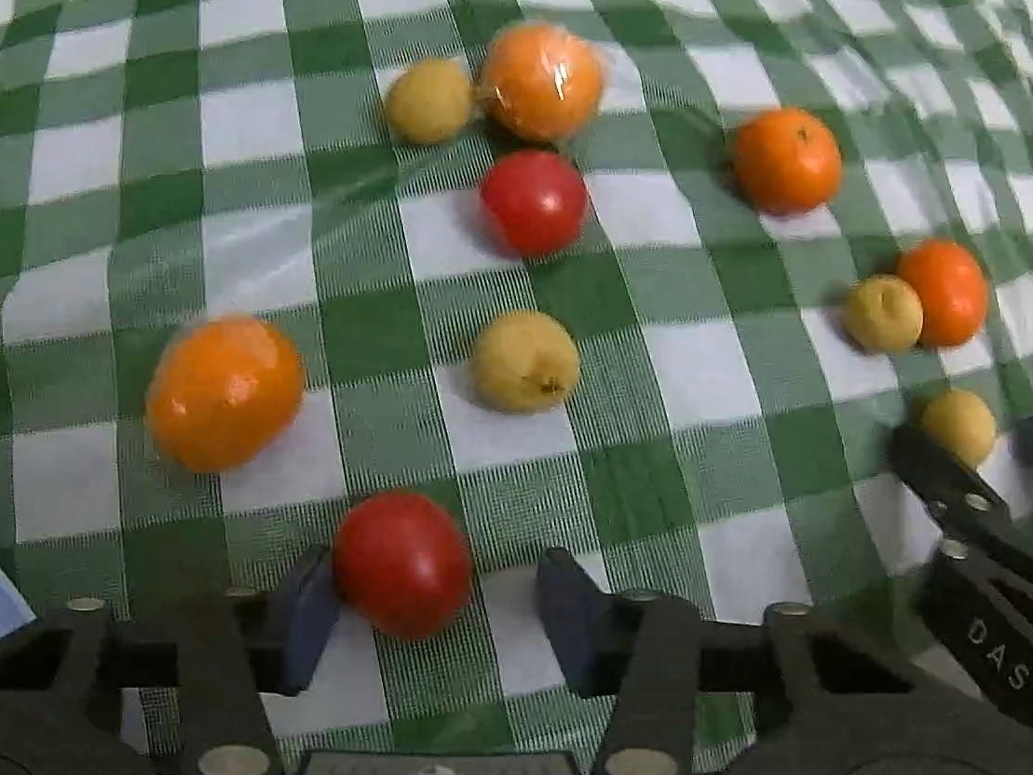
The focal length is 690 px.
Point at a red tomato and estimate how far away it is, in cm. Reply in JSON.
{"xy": [403, 562], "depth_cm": 14.4}
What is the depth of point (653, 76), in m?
0.227
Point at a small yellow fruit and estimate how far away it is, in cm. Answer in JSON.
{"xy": [959, 423], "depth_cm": 17.3}
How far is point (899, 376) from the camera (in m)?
0.193
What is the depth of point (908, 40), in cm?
25.6
